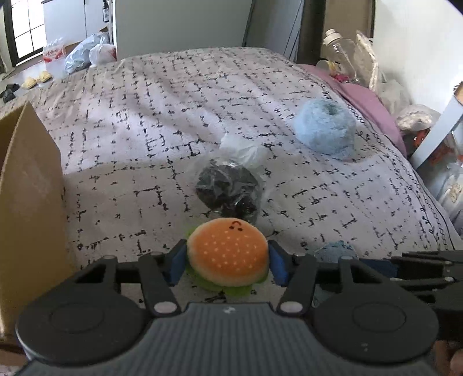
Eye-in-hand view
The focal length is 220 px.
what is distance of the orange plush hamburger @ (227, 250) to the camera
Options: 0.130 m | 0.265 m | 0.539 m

0.130 m

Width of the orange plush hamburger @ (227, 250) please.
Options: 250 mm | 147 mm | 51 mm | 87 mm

51 mm

